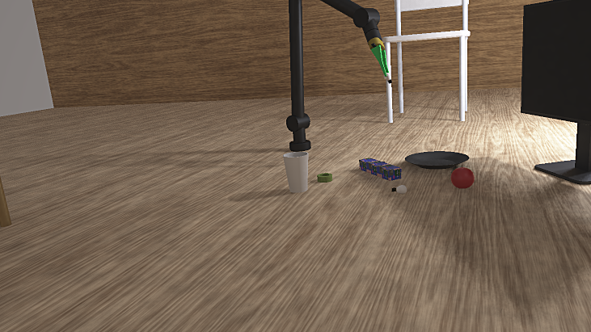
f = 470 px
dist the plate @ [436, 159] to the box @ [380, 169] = 28 cm
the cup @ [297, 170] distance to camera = 141 cm
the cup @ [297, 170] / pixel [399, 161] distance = 47 cm
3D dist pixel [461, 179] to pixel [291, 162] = 49 cm
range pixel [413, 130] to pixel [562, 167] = 93 cm
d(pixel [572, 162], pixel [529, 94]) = 27 cm
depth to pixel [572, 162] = 146 cm
